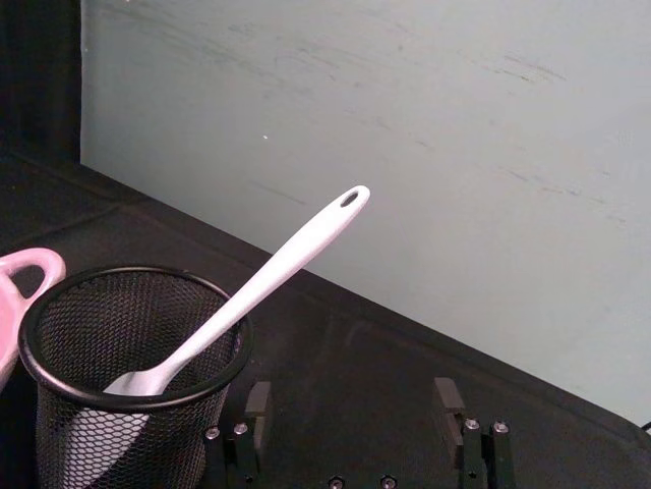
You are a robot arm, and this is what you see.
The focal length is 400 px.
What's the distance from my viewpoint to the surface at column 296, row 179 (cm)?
74.6 centimetres
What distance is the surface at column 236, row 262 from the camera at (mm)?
411 millimetres
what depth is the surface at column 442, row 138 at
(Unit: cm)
64.6 centimetres
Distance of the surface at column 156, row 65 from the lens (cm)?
75.4 centimetres
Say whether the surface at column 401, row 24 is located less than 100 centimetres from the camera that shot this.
yes
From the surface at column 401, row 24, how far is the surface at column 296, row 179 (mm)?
307 millimetres
